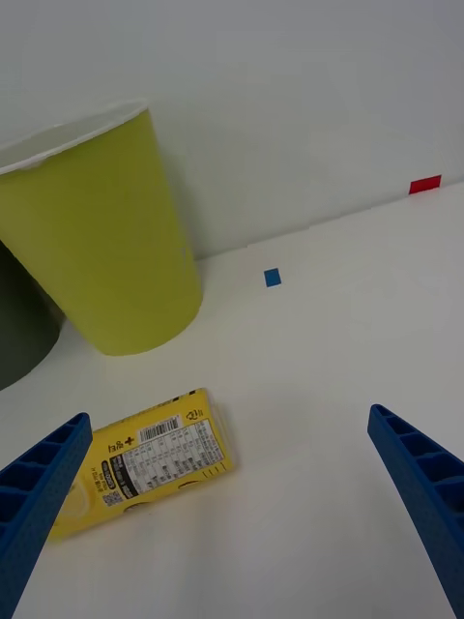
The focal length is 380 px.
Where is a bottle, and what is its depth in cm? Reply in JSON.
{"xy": [145, 465], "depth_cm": 25.7}
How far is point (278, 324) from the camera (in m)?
0.409
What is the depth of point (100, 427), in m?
0.366
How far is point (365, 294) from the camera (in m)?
0.407
